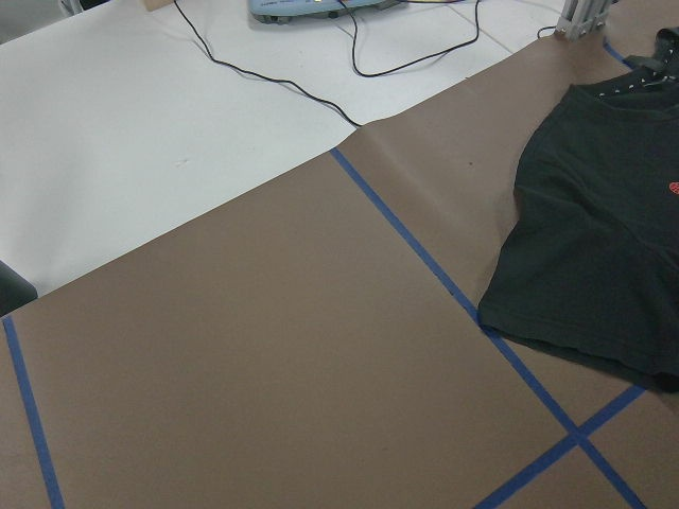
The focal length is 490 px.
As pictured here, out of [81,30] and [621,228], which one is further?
[81,30]

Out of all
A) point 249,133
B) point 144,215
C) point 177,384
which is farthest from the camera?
point 249,133

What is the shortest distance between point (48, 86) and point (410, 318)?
30.74 inches

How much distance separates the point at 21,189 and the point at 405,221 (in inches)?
23.27

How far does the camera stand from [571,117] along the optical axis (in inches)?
23.48

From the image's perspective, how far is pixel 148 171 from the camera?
2.435 feet

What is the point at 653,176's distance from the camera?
1.811 feet

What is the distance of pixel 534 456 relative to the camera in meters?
0.413

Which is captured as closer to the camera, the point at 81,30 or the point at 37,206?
the point at 37,206

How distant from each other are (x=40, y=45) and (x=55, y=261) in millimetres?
512

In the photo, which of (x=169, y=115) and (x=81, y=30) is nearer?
(x=169, y=115)

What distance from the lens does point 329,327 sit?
1.594ft

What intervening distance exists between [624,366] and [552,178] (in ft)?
0.705

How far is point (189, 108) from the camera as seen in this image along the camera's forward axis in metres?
0.810

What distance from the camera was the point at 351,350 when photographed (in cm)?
47.2

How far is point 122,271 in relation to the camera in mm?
533

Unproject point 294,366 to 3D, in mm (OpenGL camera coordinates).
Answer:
(-43, -103, -468)

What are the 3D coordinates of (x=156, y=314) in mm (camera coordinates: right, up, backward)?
(-188, -58, -505)

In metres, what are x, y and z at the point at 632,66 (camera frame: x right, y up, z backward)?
(0.384, 0.251, -0.644)

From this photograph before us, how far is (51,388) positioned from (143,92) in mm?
549

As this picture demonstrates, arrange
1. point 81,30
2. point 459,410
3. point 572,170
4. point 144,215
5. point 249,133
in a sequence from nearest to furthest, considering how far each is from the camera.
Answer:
1. point 459,410
2. point 572,170
3. point 144,215
4. point 249,133
5. point 81,30

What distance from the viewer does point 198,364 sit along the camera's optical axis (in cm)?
47.5

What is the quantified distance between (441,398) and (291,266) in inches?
7.93
